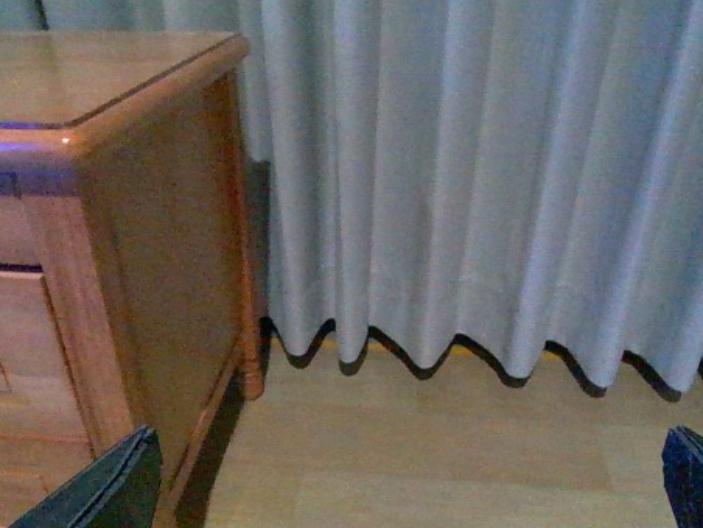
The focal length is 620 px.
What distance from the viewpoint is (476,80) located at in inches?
30.58

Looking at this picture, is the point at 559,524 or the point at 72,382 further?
the point at 559,524

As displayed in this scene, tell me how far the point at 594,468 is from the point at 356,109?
0.564 m

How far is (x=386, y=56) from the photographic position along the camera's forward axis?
78.6 cm

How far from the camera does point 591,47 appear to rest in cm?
73.8

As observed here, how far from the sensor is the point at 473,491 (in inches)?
30.36

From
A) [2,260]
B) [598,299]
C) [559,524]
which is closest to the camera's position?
[2,260]

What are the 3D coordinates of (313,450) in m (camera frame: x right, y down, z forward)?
(-0.052, 0.257, 0.838)

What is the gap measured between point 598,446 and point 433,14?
60.7cm

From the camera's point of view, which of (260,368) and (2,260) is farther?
(260,368)

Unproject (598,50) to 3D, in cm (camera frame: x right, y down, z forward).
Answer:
(28.9, -24.9, 73.9)

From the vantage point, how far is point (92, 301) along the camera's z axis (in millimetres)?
420

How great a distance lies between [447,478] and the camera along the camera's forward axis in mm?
791

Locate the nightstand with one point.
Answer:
(156, 242)

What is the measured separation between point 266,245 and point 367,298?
0.171 metres

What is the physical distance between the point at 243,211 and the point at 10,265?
391 mm

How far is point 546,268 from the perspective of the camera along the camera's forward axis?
87.3 cm

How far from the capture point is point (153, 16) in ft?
2.657
